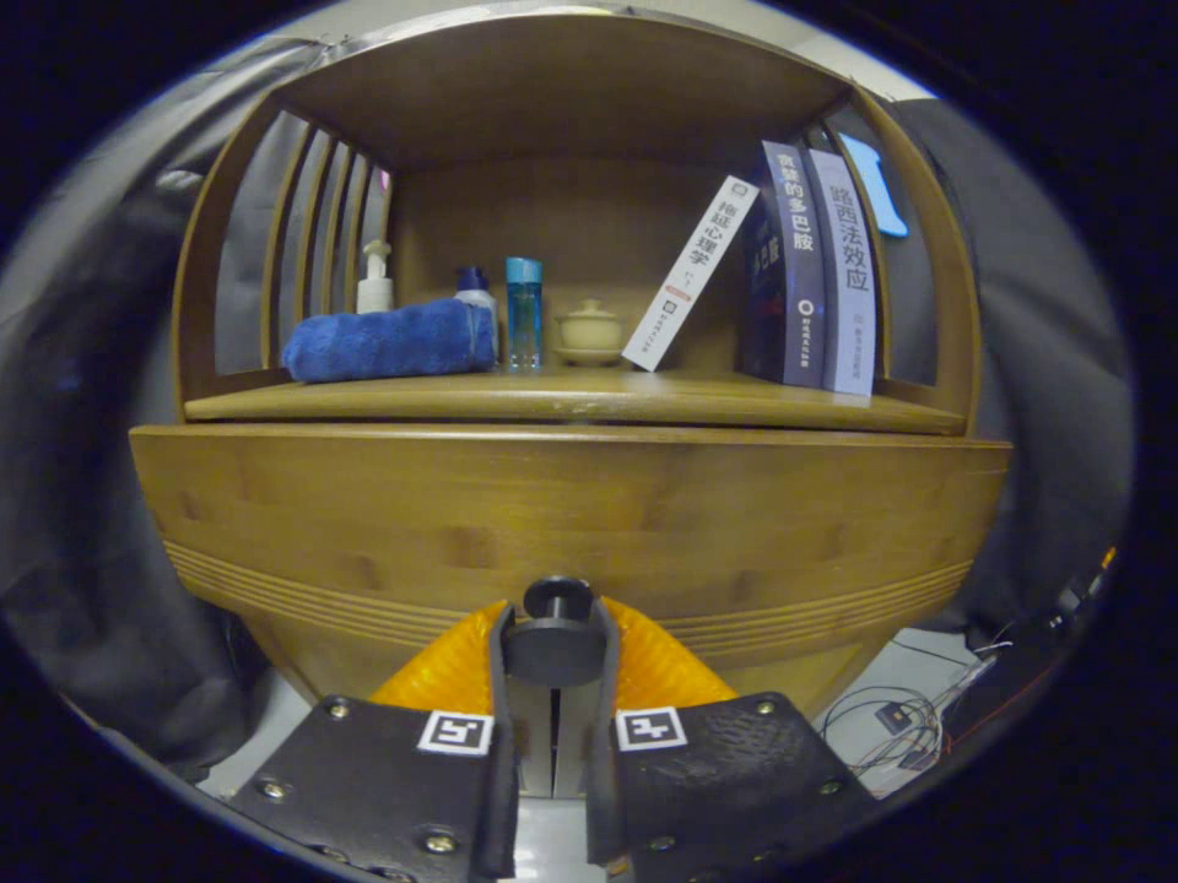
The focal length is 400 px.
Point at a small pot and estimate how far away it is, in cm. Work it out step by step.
Position in the image: (589, 326)
Edges: (560, 324), (620, 324)
Apparent size = 620 − 560 = 60 px
Real size ≈ 6.1 cm
Distance = focal length × real size / apparent size = 400 × 6.1 / 60 = 40.7 cm
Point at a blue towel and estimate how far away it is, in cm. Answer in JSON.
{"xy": [426, 339], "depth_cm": 27.4}
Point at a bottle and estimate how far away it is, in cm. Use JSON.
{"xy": [524, 271], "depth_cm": 38.2}
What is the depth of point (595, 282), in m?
0.463
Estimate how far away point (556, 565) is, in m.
0.152
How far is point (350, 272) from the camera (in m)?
0.379
